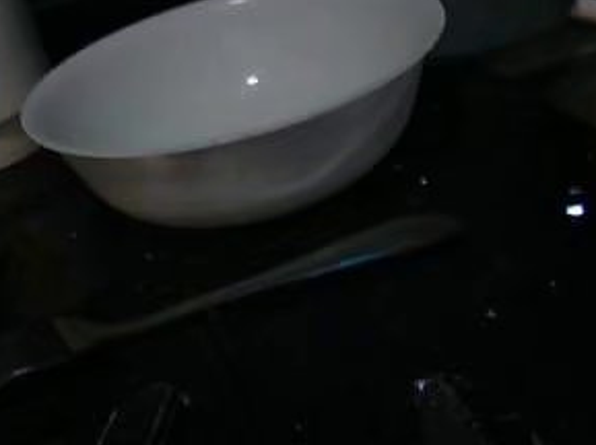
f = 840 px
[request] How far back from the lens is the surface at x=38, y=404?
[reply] 9.5 inches
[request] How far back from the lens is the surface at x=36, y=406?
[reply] 9.4 inches
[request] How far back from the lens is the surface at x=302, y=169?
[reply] 10.9 inches
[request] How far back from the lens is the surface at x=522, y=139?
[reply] 12.8 inches
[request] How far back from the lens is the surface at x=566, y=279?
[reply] 9.7 inches
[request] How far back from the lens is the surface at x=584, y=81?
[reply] 16.7 inches
